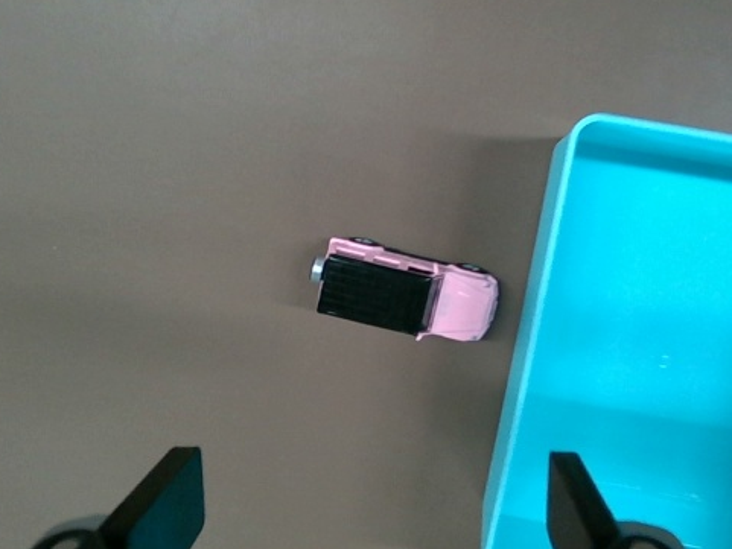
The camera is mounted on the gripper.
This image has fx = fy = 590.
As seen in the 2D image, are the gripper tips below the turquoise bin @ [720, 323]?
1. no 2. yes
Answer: 2
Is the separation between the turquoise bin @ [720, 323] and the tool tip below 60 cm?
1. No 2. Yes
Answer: 2
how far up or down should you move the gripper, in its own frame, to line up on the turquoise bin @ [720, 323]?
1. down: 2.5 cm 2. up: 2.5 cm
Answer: 1
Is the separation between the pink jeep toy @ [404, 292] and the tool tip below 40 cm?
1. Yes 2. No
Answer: 1
